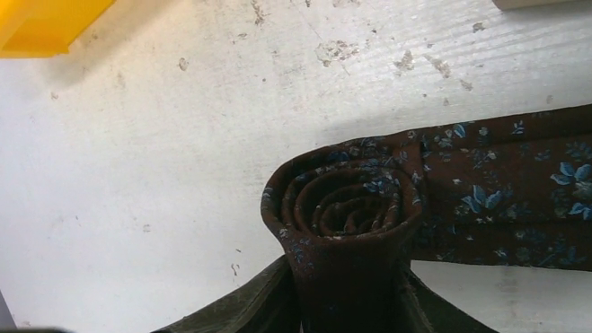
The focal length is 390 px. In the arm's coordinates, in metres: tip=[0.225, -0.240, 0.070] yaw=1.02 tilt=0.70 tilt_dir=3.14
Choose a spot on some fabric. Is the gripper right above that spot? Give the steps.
Fabric: at (591, 188)
Going straight down, the gripper lands at: (392, 222)
Offset right in the image: about 0.084 m
Offset up in the image: about 0.028 m
Image right, in the arm's axes = (cos(yaw), sin(yaw)) = (cos(1.02), sin(1.02)) = (0.523, 0.852)
Image up, in the arm's axes = (-sin(yaw), cos(yaw)) = (-0.852, 0.523)
Move = offset right * image right + offset up * image up = 0.084 * (0.523, 0.852) + 0.028 * (-0.852, 0.523) = (0.020, 0.086) m
Goal = tip + move = (0.225, -0.240) + (0.020, 0.086) = (0.245, -0.154) m
Distance to move = sqrt(0.020^2 + 0.086^2) = 0.088 m
Lined up (within 0.02 m)? 0.088 >= 0.02, so no
